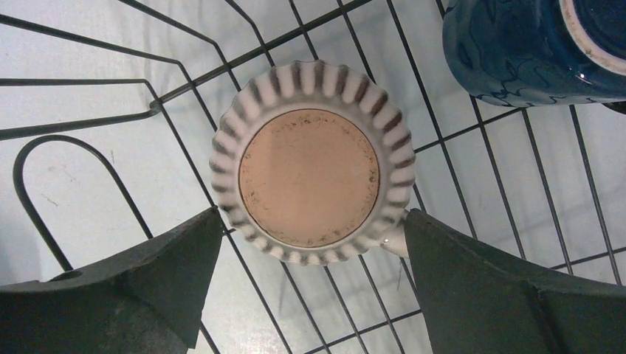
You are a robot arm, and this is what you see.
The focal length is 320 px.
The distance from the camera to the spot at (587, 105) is 21.8 cm.
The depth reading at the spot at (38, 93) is 23.2 cm.
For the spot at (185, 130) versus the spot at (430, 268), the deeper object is the spot at (185, 130).
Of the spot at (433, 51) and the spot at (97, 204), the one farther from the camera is the spot at (97, 204).
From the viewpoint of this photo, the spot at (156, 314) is 8.7 cm away.
